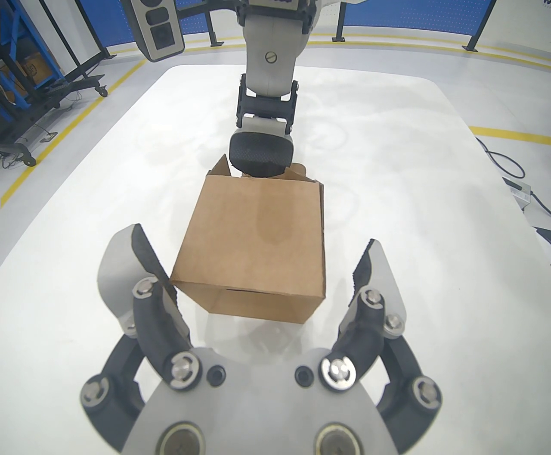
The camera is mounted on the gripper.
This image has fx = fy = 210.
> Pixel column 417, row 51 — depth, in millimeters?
2030
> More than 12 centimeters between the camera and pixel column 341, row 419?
No.
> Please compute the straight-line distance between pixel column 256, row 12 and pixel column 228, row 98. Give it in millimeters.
281
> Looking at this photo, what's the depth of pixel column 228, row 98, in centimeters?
37.2
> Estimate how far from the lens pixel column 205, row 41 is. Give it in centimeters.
241.5
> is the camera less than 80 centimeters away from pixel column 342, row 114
Yes.
